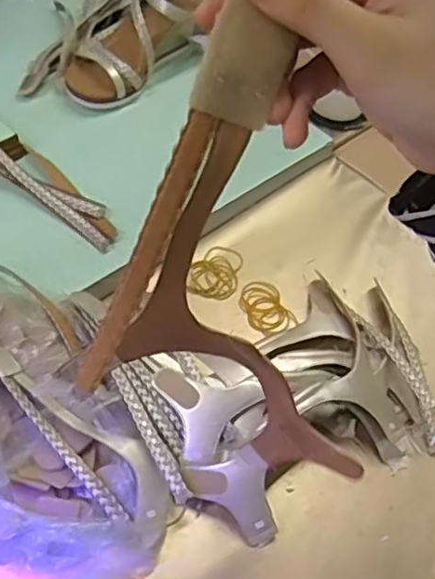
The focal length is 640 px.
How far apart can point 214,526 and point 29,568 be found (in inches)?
5.98

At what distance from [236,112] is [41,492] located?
1.208 feet

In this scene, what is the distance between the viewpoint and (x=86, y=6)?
0.91m

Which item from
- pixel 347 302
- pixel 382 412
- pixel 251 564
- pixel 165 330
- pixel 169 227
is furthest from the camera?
pixel 347 302

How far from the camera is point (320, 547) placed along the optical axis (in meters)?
0.52

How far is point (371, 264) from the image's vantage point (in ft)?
2.31

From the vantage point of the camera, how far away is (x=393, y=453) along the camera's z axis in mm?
570

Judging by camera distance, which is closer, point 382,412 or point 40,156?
point 382,412

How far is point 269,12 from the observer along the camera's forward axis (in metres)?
0.24

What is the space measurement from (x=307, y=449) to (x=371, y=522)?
0.459 feet

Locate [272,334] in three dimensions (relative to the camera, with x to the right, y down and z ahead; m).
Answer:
(0.057, 0.047, 0.654)

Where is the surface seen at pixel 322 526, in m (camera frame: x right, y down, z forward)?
(0.091, 0.206, 0.534)

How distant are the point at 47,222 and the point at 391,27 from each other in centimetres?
51.2

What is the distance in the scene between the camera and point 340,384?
56.2 centimetres

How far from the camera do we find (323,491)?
21.75 inches

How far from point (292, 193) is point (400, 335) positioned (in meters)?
0.21

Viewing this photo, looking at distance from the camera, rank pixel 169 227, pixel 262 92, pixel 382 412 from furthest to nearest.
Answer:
pixel 382 412 > pixel 169 227 > pixel 262 92

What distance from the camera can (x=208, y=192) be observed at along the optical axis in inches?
11.39

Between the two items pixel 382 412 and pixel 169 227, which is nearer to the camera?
pixel 169 227

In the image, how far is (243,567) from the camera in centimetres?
50.8

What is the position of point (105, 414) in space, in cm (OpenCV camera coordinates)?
(-9.5, 10.7, 53.8)

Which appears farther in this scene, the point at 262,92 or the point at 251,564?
the point at 251,564

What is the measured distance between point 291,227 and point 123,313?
1.471ft
